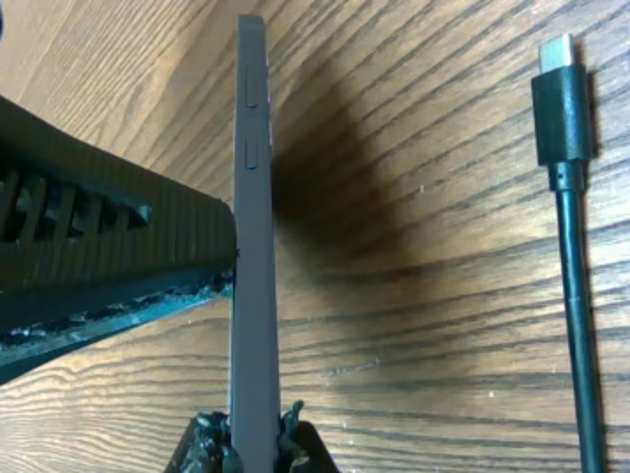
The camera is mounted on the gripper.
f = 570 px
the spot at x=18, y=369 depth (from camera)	95 millimeters
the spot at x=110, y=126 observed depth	304 millimeters
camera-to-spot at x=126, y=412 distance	300 millimeters
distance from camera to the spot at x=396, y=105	165 millimeters
